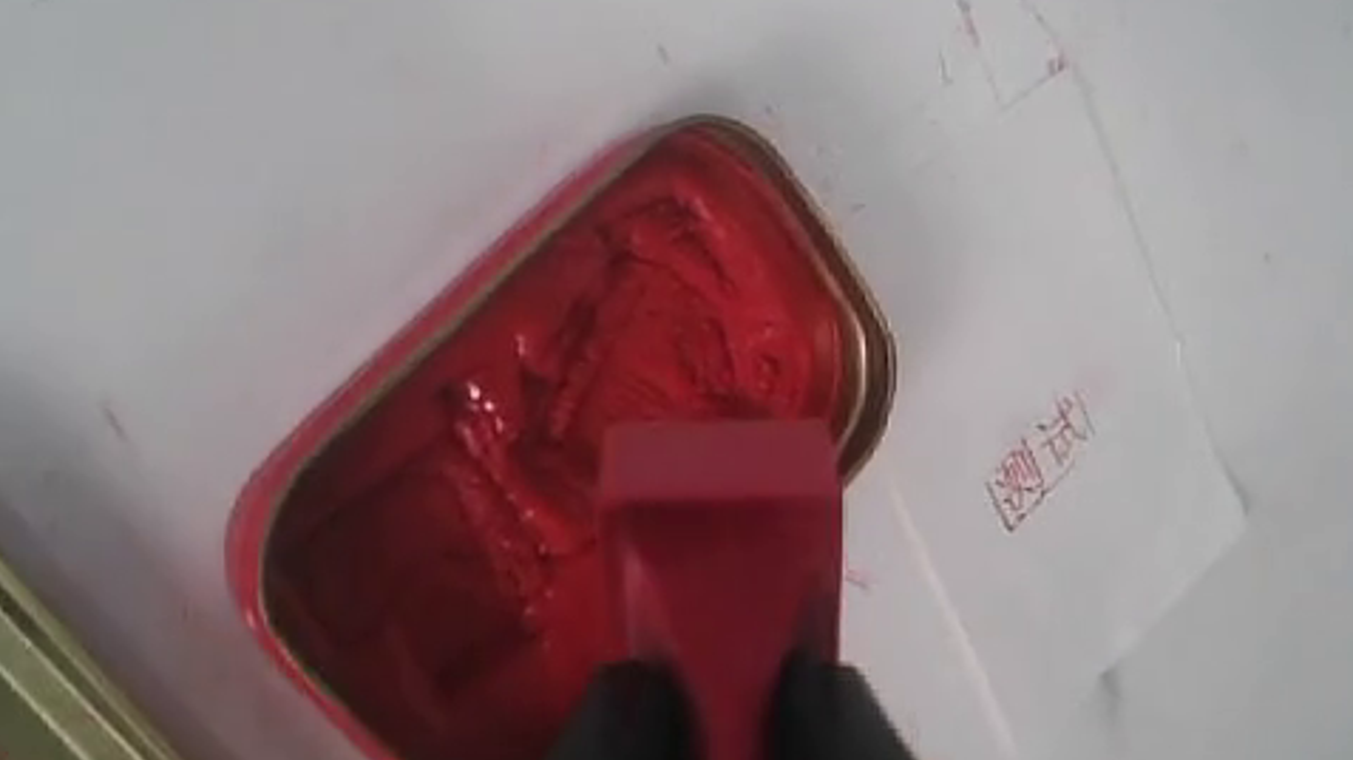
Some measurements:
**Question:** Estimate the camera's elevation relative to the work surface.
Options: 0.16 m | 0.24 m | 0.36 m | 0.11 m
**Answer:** 0.24 m

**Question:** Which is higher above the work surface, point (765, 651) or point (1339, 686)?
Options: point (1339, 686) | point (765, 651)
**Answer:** point (765, 651)

